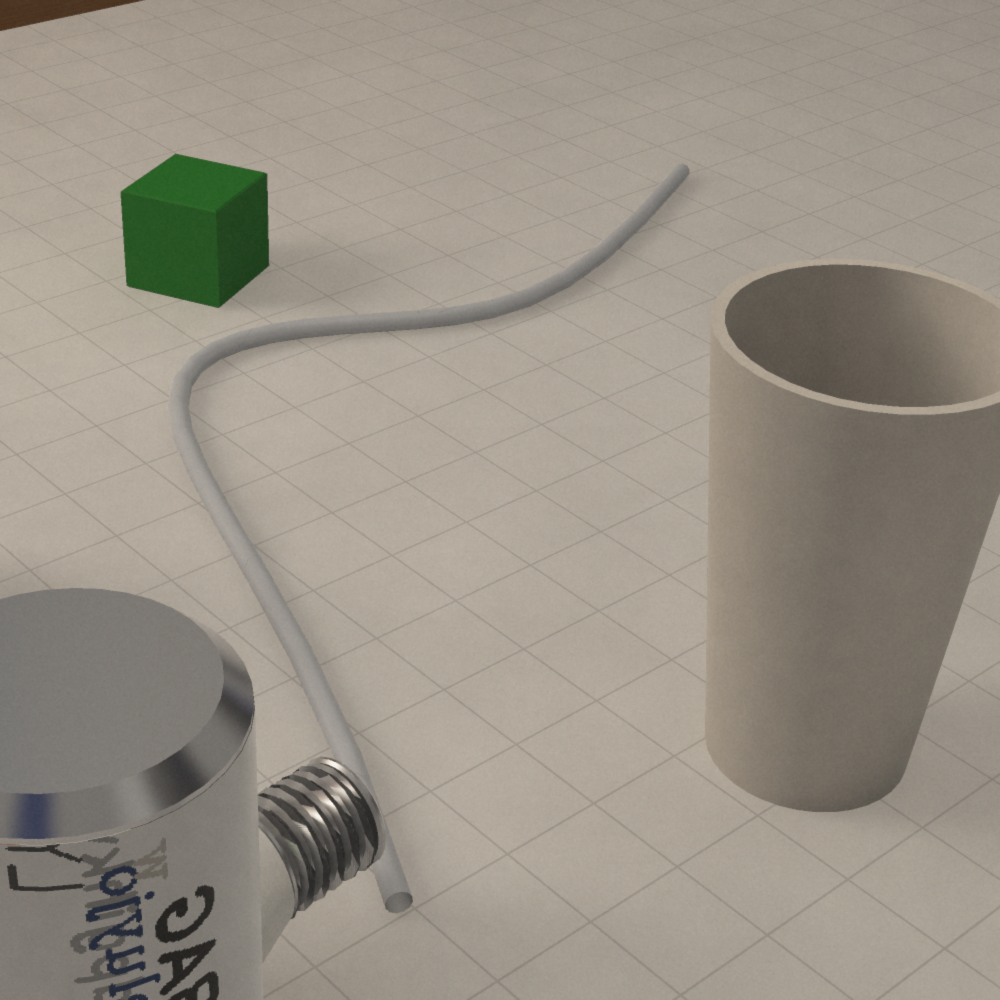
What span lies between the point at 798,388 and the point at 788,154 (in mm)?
418

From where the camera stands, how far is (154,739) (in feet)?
0.836

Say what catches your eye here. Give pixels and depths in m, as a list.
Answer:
- cube [195, 229]: 0.634 m

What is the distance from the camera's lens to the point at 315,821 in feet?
1.282

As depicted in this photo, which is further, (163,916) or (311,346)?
(311,346)

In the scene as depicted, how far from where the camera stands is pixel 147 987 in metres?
0.264

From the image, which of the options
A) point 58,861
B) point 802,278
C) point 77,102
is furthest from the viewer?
point 77,102

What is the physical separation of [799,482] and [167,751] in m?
0.181

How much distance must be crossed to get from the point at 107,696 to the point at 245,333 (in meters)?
0.368

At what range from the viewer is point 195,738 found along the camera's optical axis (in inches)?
10.07

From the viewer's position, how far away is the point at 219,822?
260 millimetres

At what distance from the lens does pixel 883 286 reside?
1.432 ft

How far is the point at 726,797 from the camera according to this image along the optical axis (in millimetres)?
452

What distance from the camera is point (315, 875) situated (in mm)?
391

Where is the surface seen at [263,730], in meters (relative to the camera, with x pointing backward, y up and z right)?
(-0.465, -0.055, -0.057)

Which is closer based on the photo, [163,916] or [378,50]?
[163,916]

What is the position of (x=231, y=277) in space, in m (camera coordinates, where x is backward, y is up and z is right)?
(-0.649, 0.075, -0.090)

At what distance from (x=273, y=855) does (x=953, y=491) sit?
0.155m
